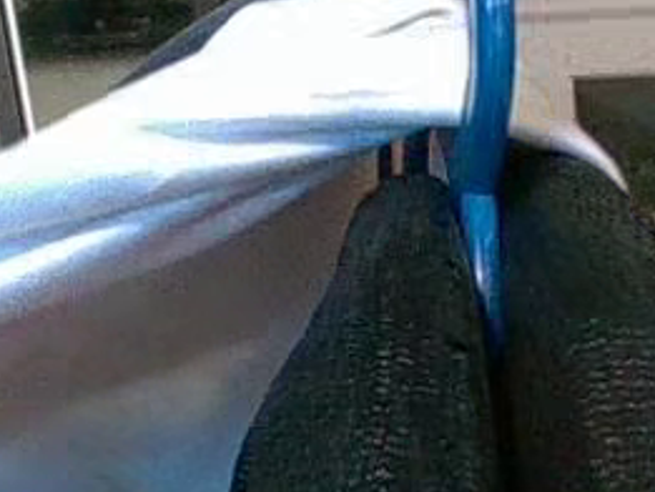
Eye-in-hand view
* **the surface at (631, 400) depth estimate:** 6.2 cm
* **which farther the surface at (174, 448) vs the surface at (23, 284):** the surface at (174, 448)
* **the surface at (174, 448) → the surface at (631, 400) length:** 6.9 cm
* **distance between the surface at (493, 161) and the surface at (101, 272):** 3.8 cm
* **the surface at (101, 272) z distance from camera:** 9.7 cm
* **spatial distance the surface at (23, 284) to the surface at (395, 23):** 4.5 cm
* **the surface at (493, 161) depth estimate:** 8.7 cm
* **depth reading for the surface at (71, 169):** 9.3 cm
